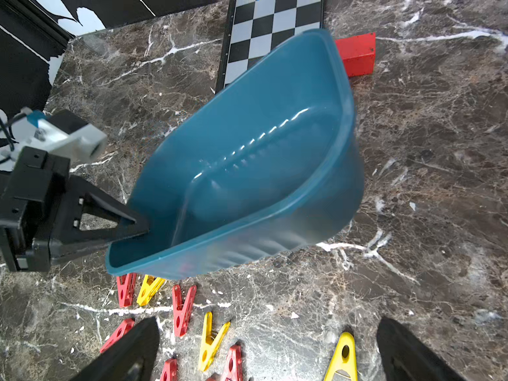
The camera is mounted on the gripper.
Robot, how far are your fingertips from the storage box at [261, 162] in centimetres? Return JSON.
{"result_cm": 17.5}
how much the gripper must go left-right, up-down and front-back for touching the red block in centimetres? Return JSON. Count right and up and forward as positive.
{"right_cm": 10.4, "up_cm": 11.6, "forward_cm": 23.7}
The checkered board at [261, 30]: how do the jaws need to move on all three axes to get there in centimetres? Return JSON. Positive means right and up and forward.
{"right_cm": -0.9, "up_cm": 14.9, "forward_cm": 31.3}
